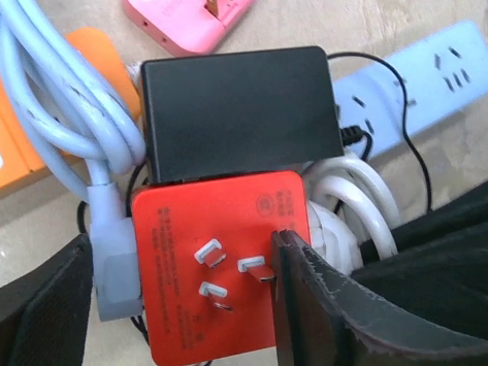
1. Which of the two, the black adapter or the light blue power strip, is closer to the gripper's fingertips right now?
black adapter
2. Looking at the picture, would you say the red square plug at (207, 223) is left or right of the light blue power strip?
left
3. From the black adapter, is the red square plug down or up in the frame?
down
